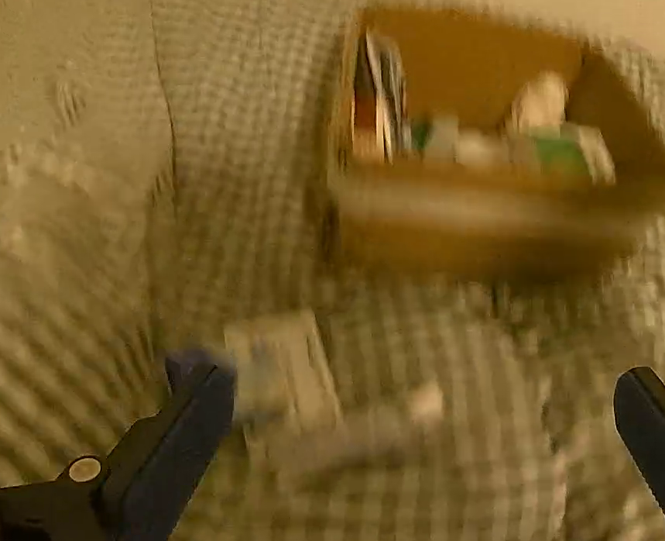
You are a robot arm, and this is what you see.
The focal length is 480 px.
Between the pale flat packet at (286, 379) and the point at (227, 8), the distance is 44.7 centimeters.
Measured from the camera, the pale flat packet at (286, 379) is 31.0 centimeters away.
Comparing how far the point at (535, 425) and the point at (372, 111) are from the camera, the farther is the point at (372, 111).
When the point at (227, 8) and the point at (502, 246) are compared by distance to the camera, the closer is the point at (502, 246).
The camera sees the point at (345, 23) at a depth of 51.4 centimeters.
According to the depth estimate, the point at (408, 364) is 30.9 centimeters from the camera.
